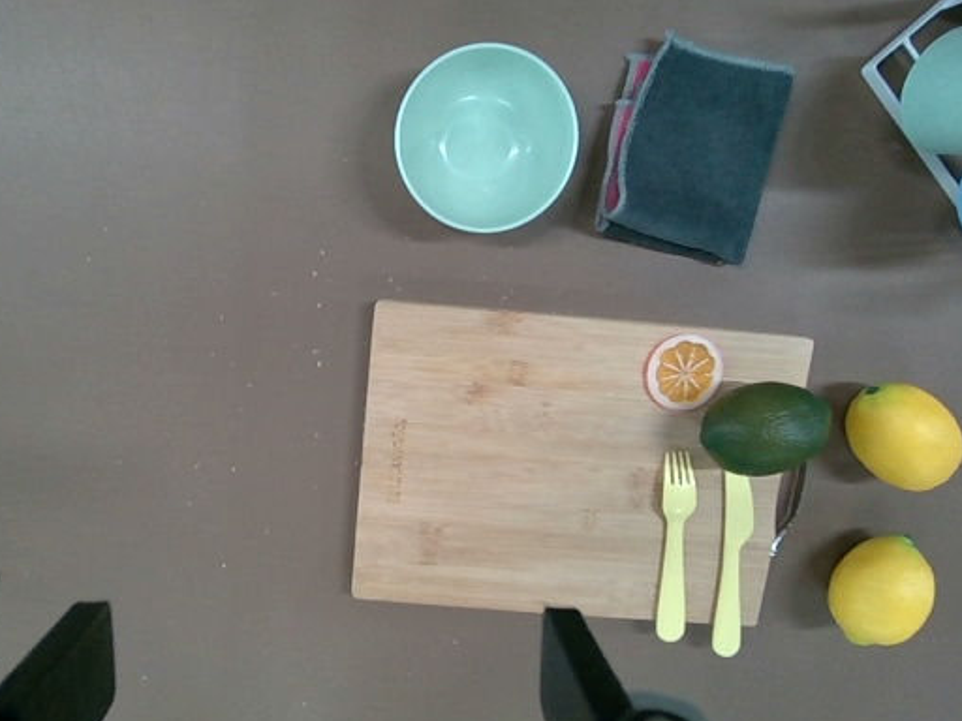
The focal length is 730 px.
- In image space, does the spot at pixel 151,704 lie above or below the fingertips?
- Below.
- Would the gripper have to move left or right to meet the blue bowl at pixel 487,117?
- Right.
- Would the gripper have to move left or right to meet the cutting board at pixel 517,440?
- Right.
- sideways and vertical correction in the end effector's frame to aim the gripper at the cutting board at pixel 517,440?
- Right 11.7 cm, down 4.6 cm.
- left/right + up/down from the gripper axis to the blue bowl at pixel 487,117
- Right 8.8 cm, up 18.8 cm.
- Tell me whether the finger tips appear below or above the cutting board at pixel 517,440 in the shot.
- Below.
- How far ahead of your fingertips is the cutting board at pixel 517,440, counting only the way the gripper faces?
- 38.4 cm.
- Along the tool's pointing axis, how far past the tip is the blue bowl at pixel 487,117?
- 36.7 cm.
